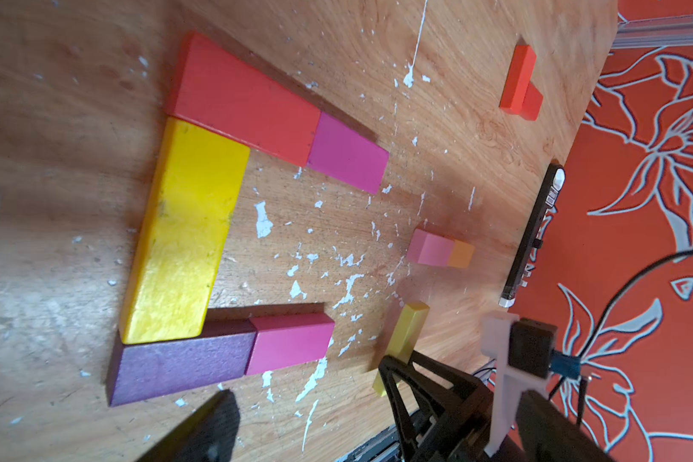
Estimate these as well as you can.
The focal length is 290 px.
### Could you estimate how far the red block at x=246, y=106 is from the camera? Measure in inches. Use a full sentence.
The red block at x=246, y=106 appears at a camera distance of 4.8 inches.

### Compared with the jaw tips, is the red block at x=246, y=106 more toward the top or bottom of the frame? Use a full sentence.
The red block at x=246, y=106 is closer to the top edge than the jaw tips.

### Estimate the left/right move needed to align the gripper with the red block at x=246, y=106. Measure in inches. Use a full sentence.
Taken left-right from the claw, the red block at x=246, y=106 is located 2.2 inches to the left.

